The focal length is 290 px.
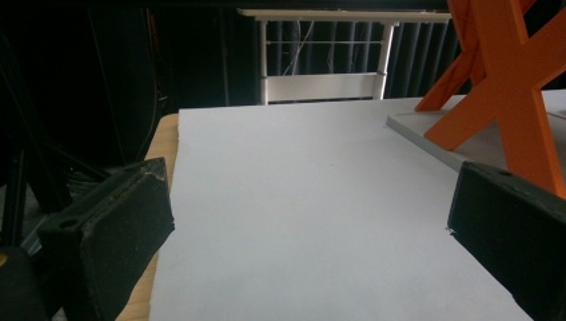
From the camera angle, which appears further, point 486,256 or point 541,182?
point 541,182

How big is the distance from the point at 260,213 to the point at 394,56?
205.5 centimetres

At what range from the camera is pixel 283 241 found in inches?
7.37

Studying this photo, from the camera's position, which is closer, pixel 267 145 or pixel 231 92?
pixel 267 145

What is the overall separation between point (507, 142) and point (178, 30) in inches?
68.23

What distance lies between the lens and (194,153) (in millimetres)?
300

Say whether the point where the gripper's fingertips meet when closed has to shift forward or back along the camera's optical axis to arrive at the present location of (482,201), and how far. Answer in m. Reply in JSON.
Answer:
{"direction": "back", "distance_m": 0.031}

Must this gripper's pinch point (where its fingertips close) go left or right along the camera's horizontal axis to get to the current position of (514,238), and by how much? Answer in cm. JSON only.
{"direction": "right", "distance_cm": 4.9}

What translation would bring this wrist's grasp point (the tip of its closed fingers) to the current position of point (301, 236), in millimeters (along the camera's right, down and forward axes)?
(2, 42, 79)

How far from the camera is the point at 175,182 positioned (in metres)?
0.250

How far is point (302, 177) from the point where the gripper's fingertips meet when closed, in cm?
14.6

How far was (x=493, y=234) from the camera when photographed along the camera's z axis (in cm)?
7.9

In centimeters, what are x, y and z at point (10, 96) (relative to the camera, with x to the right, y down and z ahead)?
(-92.4, -21.6, 97.4)

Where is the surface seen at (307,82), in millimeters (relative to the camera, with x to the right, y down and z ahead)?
(145, -464, 1715)

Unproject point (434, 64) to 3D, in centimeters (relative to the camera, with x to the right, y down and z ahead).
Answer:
(106.7, -67.5, 203.0)

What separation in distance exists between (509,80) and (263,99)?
1.569m

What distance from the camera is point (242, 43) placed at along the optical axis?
1709mm

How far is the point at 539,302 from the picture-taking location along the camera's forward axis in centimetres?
6.7

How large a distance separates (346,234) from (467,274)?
0.072 m

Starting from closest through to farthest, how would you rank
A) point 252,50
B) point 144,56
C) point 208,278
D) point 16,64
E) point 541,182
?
point 208,278 < point 541,182 < point 16,64 < point 144,56 < point 252,50

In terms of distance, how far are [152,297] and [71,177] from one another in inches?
56.90

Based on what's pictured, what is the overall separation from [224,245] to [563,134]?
40.7 centimetres

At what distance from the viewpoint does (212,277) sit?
6.36 inches

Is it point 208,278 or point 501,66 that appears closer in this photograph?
point 208,278

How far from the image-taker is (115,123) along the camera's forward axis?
1238 millimetres

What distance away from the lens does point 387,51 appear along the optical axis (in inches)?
64.54

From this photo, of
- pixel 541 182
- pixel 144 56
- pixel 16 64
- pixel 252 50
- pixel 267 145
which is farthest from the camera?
pixel 252 50
